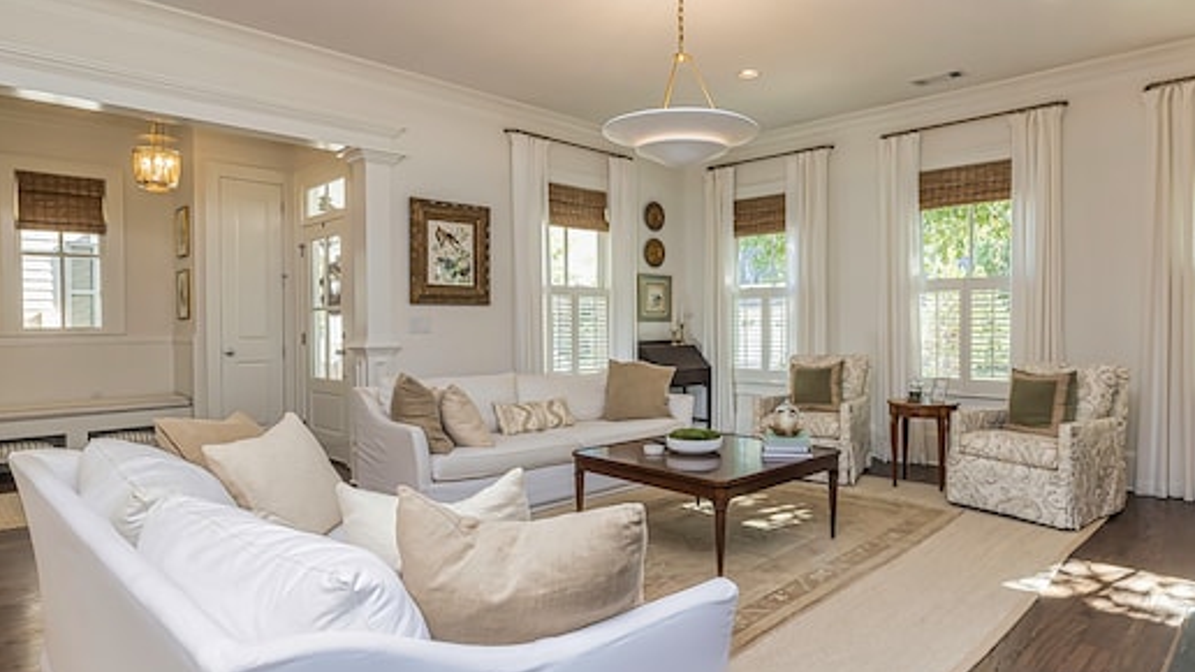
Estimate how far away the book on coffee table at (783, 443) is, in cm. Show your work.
Opposite edges: (761, 446), (811, 445)
Real span ≈ 27.1 cm
Span in pixels = √((811 − 761)² + (446 − 445)²) = 50 px
Focal length ≈ 720 px
Depth = focal length × real span / span in pixels = 720 × 27.1 / 50 = 390.2 cm
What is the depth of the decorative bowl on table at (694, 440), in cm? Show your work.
Opposite edges: (665, 441), (723, 441)
Real span ≈ 31.3 cm
Span in pixels = 723 − 665 = 58 px
Depth = focal length × real span / span in pixels = 720 × 31.3 / 58 = 388.6 cm
